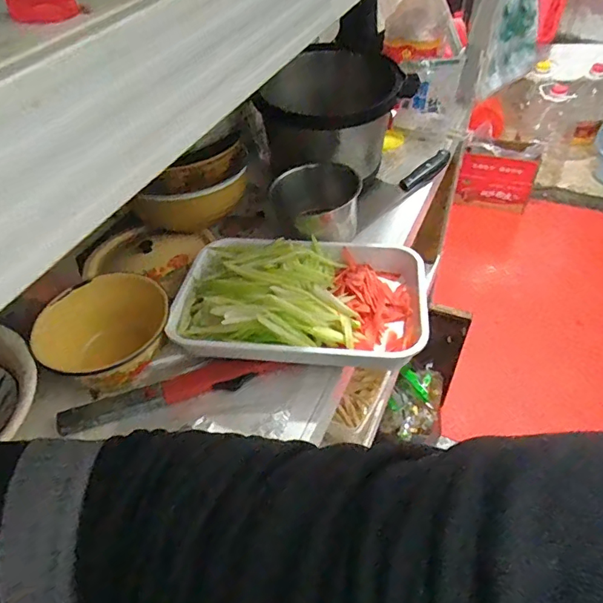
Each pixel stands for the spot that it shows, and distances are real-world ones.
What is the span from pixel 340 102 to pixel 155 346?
1.532 ft

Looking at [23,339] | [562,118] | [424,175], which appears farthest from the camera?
[562,118]

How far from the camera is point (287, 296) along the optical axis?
1.839 feet

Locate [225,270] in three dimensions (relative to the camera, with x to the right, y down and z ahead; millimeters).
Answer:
(-95, -38, 602)

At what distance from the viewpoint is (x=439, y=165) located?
0.784m

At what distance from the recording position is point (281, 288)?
0.567 metres

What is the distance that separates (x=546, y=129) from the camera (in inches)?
78.68

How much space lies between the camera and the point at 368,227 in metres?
0.791

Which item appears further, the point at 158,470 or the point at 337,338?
the point at 337,338

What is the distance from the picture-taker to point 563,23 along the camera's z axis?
203.3cm

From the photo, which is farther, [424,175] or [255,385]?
[424,175]

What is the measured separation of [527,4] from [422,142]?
253 mm

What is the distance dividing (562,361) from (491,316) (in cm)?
31.4

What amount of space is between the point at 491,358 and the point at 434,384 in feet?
1.748

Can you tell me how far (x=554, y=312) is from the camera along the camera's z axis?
196.4cm

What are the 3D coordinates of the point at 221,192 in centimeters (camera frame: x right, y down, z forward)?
(-11.5, -15.7, 69.6)

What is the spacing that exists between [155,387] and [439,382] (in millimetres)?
1175

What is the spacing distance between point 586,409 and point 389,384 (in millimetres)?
1174

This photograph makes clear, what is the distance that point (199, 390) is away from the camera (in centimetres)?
54.5

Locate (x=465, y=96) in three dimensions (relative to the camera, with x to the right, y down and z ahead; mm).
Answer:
(307, -384, 906)

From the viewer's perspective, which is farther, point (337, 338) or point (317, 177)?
point (317, 177)

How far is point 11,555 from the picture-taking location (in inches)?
8.15

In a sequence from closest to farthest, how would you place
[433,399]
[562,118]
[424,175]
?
[424,175] < [433,399] < [562,118]
